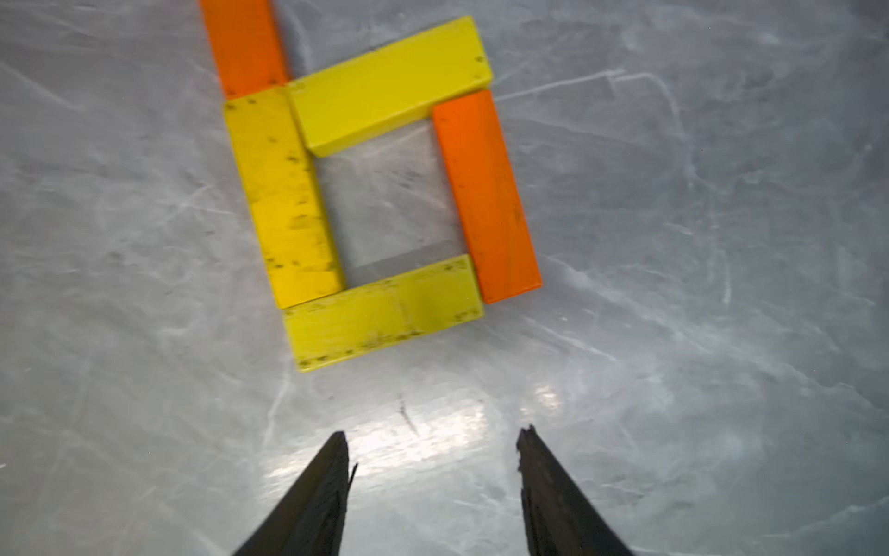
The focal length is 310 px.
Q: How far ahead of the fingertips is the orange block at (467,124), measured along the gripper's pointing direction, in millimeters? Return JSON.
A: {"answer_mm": 95}
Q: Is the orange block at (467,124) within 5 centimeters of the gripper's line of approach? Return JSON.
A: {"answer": false}
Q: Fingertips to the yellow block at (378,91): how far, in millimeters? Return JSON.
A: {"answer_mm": 138}
